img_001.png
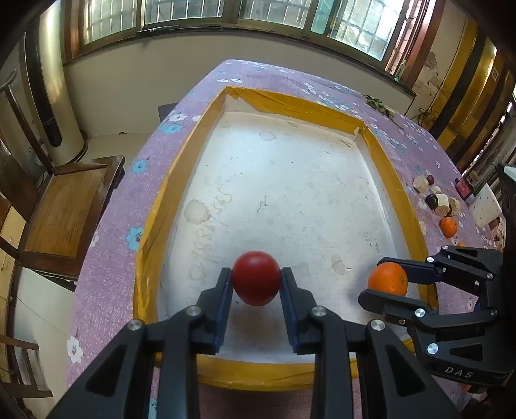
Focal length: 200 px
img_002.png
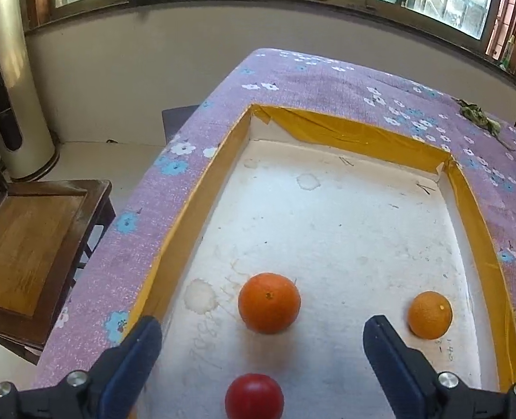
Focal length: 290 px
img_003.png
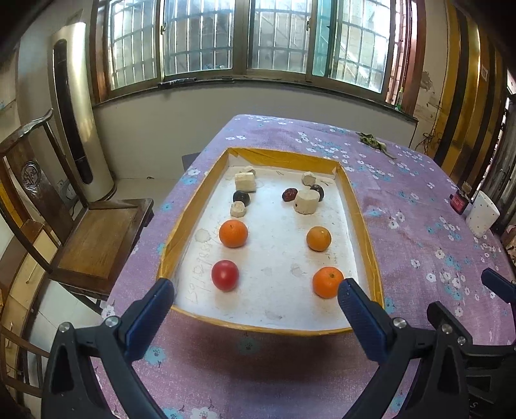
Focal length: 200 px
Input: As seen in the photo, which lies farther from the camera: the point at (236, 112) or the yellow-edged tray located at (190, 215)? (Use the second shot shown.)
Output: point at (236, 112)
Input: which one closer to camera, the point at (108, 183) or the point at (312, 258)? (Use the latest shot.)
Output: point at (312, 258)
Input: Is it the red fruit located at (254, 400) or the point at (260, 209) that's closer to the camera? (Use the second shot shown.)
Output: red fruit located at (254, 400)
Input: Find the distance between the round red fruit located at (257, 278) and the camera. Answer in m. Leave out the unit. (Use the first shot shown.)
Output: 0.103
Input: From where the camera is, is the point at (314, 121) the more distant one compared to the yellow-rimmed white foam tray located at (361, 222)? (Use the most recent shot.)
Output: Yes.
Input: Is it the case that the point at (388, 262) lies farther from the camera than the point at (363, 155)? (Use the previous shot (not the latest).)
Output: No.
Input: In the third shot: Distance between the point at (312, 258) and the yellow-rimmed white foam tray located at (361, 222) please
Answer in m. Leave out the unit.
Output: 0.083
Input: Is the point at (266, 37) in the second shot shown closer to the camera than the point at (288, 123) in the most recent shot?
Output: No.
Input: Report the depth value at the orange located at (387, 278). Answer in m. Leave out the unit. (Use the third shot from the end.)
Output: 0.114
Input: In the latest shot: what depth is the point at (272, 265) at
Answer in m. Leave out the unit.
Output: 0.231
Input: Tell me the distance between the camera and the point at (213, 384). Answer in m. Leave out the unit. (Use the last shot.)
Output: 0.132
